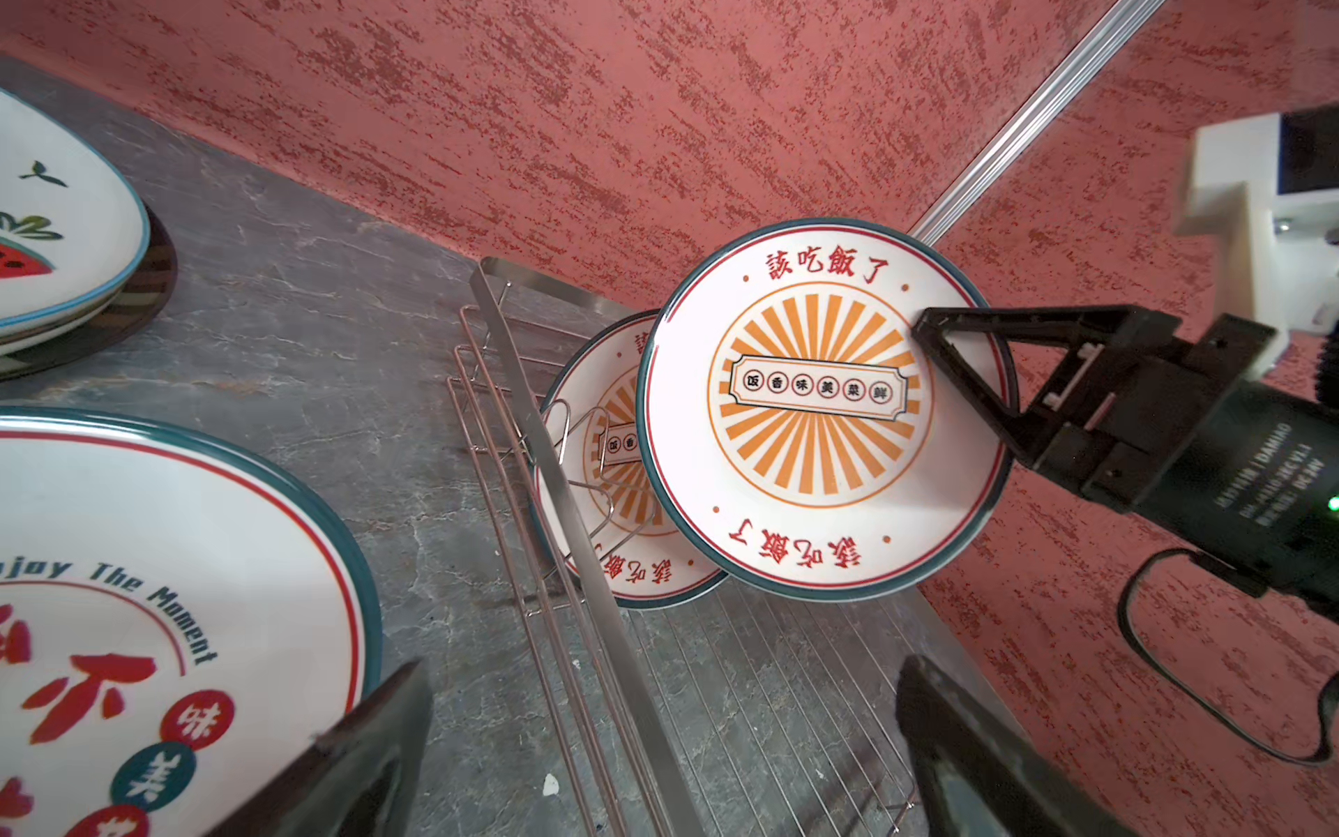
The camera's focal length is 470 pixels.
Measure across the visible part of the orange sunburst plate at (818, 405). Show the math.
True size ≈ 18.2 cm
Edges: (788, 223), (848, 599)
Size in pixels = √((848 − 788)² + (599 − 223)²) = 381 px
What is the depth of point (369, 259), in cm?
41.1
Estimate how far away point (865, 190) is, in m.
0.705
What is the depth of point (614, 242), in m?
0.609
